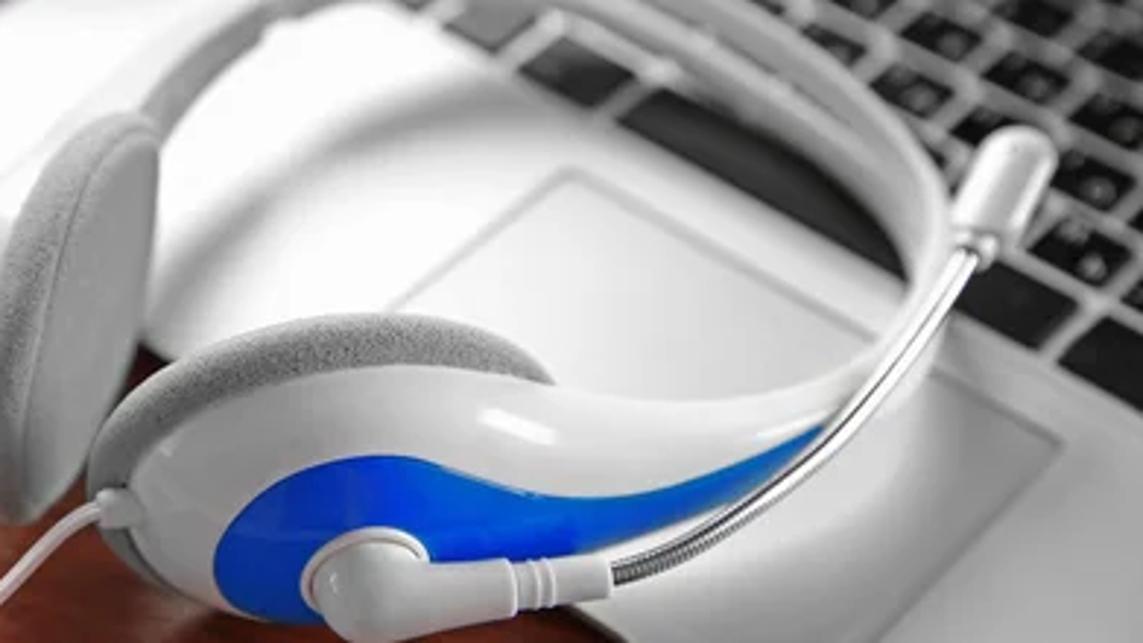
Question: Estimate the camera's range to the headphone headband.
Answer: Maybe 56.4 cm.

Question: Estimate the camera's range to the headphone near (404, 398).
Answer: Maybe 44.5 cm.

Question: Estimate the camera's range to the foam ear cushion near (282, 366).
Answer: Maybe 44.4 cm.

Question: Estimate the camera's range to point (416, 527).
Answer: Maybe 45.4 cm.

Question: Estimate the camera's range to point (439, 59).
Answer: Maybe 58.8 cm.

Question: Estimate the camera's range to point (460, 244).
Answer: Maybe 54.8 cm.

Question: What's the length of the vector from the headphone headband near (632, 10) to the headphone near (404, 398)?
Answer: My estimate is 14.5 cm.

